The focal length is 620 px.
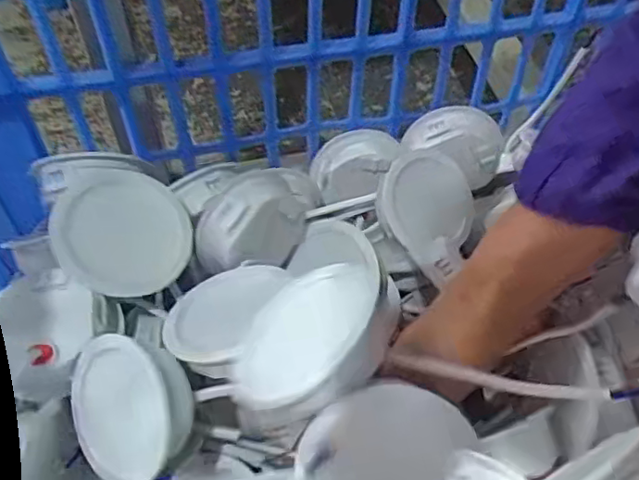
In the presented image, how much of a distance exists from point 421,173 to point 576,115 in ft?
0.58

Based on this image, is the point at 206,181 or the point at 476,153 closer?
the point at 206,181

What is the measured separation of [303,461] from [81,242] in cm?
16.4

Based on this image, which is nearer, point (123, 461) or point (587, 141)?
point (587, 141)

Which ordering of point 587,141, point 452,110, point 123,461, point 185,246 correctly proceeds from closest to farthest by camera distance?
point 587,141, point 123,461, point 185,246, point 452,110

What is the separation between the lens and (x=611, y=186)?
23.4 centimetres

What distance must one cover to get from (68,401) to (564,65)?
0.38 meters

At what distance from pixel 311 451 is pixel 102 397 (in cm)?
12.3

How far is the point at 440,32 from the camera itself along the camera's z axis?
392mm

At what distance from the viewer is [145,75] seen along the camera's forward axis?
1.187ft

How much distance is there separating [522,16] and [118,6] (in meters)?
0.25

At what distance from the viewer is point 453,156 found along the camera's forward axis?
42.2 cm

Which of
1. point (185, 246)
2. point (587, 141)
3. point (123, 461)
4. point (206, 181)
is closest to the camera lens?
point (587, 141)

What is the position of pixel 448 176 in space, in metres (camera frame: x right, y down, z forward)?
(0.089, -0.044, 0.426)

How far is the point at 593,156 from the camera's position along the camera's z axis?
0.24 metres

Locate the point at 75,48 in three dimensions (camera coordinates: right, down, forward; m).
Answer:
(-0.152, -0.119, 0.382)

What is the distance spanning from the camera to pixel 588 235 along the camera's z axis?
259 mm

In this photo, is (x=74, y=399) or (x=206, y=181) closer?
(x=74, y=399)

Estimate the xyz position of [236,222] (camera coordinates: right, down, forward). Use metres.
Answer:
(-0.047, -0.010, 0.346)

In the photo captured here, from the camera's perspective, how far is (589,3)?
1.308 feet

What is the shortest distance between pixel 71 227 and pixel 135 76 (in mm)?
101

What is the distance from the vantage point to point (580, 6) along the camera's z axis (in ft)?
1.31

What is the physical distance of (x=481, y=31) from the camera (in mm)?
395
